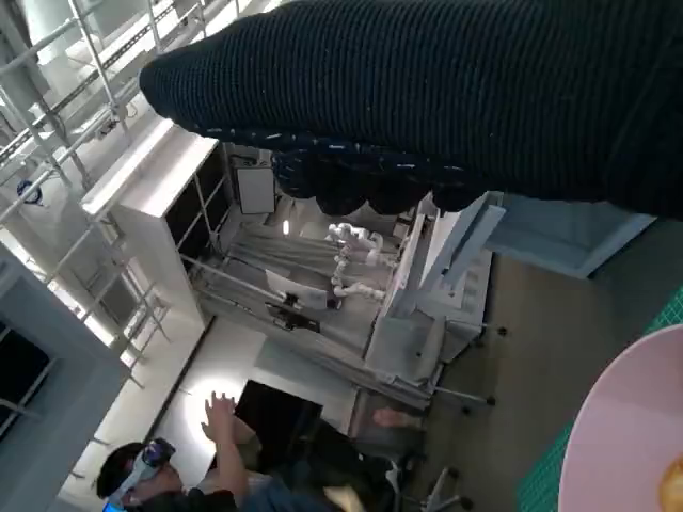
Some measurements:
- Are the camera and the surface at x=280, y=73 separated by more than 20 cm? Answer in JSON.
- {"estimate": false}
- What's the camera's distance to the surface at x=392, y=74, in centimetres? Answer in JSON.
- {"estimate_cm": 7.7}
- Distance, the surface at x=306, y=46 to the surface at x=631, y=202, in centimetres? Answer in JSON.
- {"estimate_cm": 6.3}
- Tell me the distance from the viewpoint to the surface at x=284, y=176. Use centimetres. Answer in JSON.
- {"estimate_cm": 11.6}
